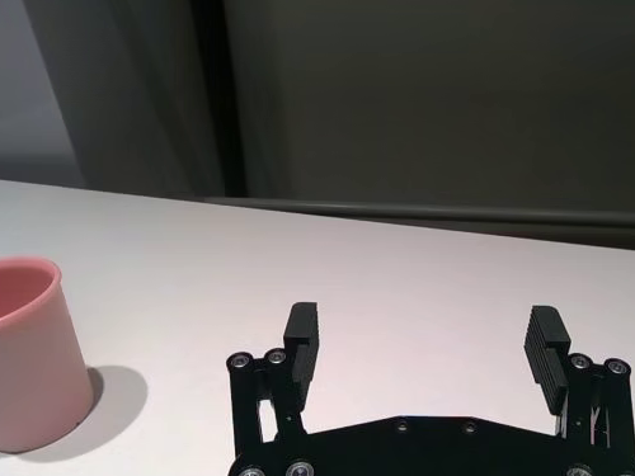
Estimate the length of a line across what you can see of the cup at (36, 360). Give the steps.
Real span: about 10.0 cm
Endpoints: (36, 258), (36, 447)
Apparent span = 447 - 258 = 189 px
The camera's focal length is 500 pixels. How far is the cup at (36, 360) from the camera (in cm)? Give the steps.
Depth = focal length * real span / apparent span = 500 * 10.0 / 189 = 26.5 cm
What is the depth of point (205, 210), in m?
0.52
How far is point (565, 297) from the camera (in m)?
0.38
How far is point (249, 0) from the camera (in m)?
0.84
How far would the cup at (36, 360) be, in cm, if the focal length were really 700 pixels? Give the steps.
Depth = focal length * real span / apparent span = 700 * 10.0 / 189 = 37.0 cm
